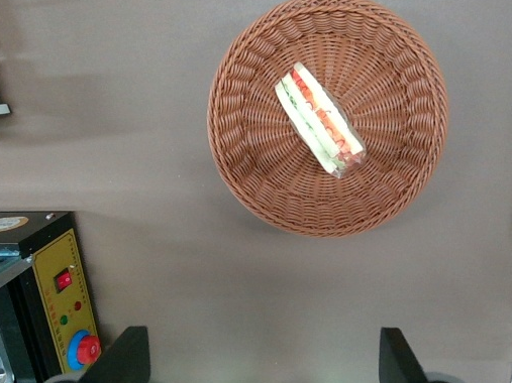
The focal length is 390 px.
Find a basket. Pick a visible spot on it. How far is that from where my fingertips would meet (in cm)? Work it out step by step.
Where the fingertips would meet: pixel (267, 333), depth ~ 16.3 cm
Basket: pixel (244, 162), depth ~ 52.9 cm
Ahead = object depth - fingertip depth = 52.9 - 16.3 = 36.6 cm
Right of the fingertips ~ -5.8 cm
Down from the fingertips ~ -11.3 cm
Straight-line distance = sqrt(ahead**2 + right**2 + down**2) = sqrt(36.6**2 + (-5.8)**2 + (-11.3)**2) = 38.7 cm
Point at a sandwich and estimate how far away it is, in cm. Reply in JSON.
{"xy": [319, 121], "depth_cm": 43.6}
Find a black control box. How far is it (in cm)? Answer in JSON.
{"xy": [63, 294], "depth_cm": 55.8}
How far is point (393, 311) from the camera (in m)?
0.63
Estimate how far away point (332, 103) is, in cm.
44.1
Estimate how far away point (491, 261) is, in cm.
59.0
